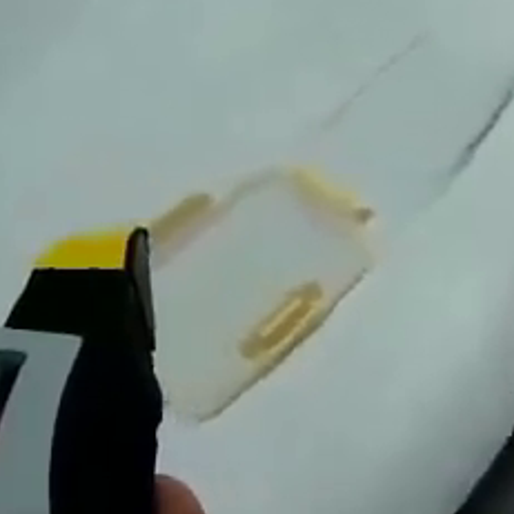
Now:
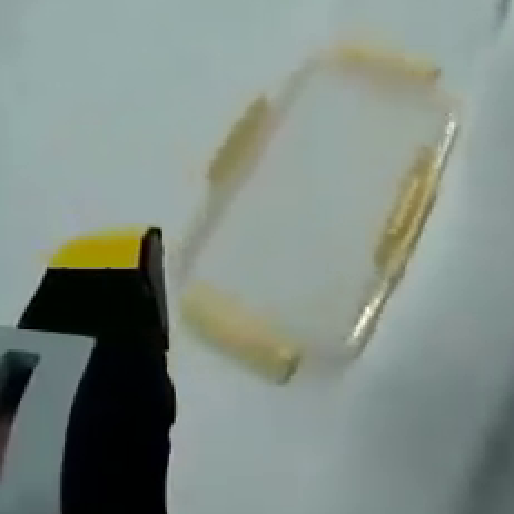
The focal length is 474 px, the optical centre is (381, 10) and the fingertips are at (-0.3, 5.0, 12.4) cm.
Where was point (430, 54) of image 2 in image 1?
[369, 197]
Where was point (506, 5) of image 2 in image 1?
[456, 174]
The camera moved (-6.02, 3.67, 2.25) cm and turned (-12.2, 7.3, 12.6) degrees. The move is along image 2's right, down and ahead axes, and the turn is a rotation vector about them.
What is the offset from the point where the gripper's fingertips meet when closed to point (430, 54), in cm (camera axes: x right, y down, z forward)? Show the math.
Match in image 1: (369, 197)
Lens distortion: significant, but it mostly cancels in the depth
Corrected for the turn = (369, 197) rotated by (12.2, -7.3, -12.6) degrees = (339, 94)
Disparity in x = 339 - 430 = -91 px
Pixels from centre = 339 - 381 = -42 px
Depth = (focal length · move right - pixels from centre · move ahead) / disparity = (474 · (-6.02) - (-42) · 2.25) / (-91) = (-2853.48 - (-94.5)) / (-91) = -2758.98 / (-91) = 30.3 cm
Right of the camera = (x - centre x) · depth / focal length = (430 - 381) · 30.3 / 474 = 3.1 cm
Down from the camera = (y - centre y) · depth / focal length = (54 - 10) · 30.3 / 474 = 2.8 cm
Offset = (right, down, depth) - fingertips = (3.1, 2.8, 30.3) - (-0.3, 5.0, 12.4) = (3.4, -2.2, 17.9) cm
Would closing now pinch that exact spot? no
